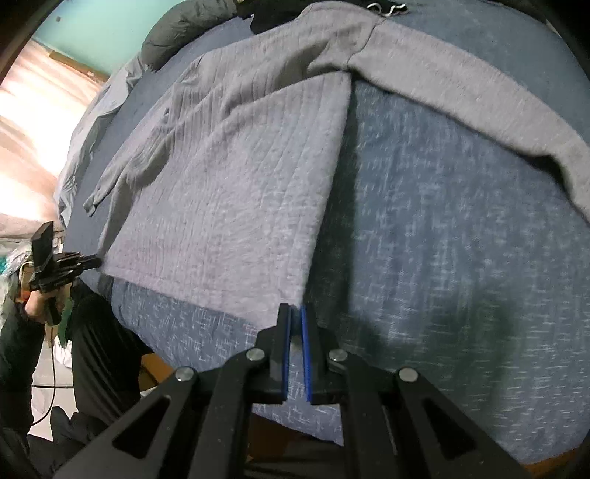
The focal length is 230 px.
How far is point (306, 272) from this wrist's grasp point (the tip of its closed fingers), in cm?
4.1

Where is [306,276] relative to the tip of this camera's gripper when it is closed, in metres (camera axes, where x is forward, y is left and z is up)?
(0.034, -0.007, 0.018)

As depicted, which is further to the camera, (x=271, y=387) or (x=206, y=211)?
(x=206, y=211)

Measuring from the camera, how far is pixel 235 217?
0.218 metres

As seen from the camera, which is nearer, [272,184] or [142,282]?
[272,184]

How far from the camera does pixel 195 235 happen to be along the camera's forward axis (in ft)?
0.786

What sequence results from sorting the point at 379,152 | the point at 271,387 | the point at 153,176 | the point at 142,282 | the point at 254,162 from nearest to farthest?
the point at 271,387
the point at 379,152
the point at 254,162
the point at 142,282
the point at 153,176

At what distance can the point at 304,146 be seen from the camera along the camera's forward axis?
0.679ft

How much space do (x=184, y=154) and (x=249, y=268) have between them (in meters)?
0.242

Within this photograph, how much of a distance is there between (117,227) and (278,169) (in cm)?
35.7

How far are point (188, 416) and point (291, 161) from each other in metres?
0.210

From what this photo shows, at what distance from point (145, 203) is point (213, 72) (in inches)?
10.99

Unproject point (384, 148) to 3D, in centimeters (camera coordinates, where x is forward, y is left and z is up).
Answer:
(19.4, -8.6, 10.1)

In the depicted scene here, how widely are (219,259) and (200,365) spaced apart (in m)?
0.120

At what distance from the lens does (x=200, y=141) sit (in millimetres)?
292

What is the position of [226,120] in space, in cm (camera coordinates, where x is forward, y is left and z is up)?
(26.9, 9.7, 18.3)

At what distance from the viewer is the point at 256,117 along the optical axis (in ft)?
0.821

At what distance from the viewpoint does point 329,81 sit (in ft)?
0.729

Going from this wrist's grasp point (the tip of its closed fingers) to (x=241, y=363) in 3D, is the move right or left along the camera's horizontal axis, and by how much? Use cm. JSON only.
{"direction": "left", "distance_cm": 2.0}

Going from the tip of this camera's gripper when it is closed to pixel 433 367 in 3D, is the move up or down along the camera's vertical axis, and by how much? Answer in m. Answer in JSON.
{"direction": "down", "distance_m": 0.047}

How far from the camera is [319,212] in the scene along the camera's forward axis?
175 mm

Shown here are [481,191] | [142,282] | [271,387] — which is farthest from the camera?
[142,282]

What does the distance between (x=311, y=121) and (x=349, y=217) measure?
0.118 m

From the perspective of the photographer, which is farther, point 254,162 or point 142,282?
point 142,282

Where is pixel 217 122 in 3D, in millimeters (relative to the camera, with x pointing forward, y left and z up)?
(281, 116, 189)

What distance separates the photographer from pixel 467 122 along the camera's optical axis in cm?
15.4

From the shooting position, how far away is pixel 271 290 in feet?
0.576
